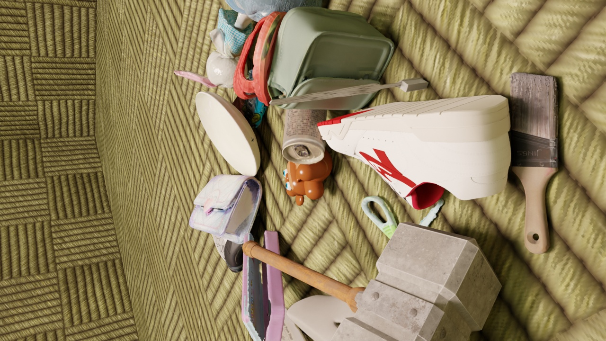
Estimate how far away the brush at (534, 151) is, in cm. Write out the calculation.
Opposite edges: (534, 74), (533, 253)
True span across the line of sight ≈ 14.7 cm
Apparent span = √((534 - 533)² + (253 - 74)²) = 179 px
Focal length ≈ 430 px
Distance = focal length × true span / apparent span = 430 × 14.7 / 179 = 35.3 cm
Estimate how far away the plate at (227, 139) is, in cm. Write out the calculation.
Opposite edges: (198, 92), (258, 170)
True span across the line of sight ≈ 18.2 cm
Apparent span = √((258 - 198)² + (170 - 92)²) = 98 px
Distance = focal length × true span / apparent span = 430 × 18.2 / 98 = 79.9 cm
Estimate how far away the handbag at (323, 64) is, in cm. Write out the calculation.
Opposite edges: (272, 58), (391, 58)
True span across the line of sight ≈ 13.4 cm
Apparent span = 391 - 272 = 119 px
Distance = focal length × true span / apparent span = 430 × 13.4 / 119 = 48.4 cm
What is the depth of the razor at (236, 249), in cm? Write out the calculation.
Opposite edges: (259, 211), (234, 272)
True span across the line of sight ≈ 13.0 cm
Apparent span = √((259 - 234)² + (272 - 211)²) = 66 px
Distance = focal length × true span / apparent span = 430 × 13.0 / 66 = 84.7 cm
